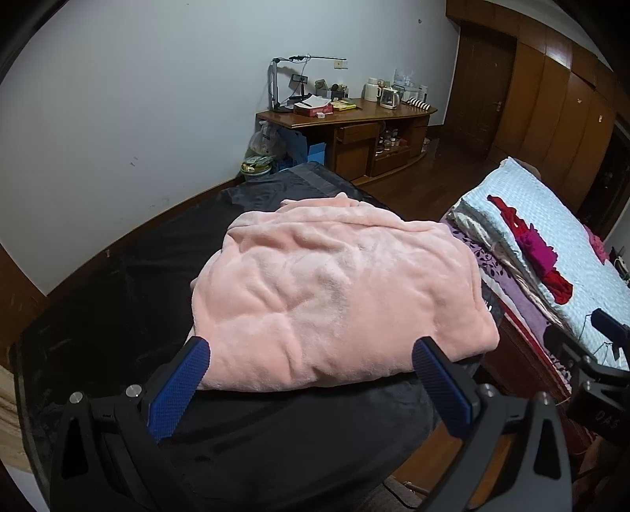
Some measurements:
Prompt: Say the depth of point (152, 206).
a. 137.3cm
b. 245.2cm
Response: a

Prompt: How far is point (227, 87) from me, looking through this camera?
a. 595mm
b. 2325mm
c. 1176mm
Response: c

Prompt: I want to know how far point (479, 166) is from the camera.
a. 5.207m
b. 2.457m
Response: b

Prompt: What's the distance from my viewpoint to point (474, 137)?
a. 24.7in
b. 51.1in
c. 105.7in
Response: c

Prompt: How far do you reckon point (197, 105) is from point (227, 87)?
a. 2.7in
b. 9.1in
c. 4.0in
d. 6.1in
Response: b

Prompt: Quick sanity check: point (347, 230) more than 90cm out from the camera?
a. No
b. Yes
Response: a

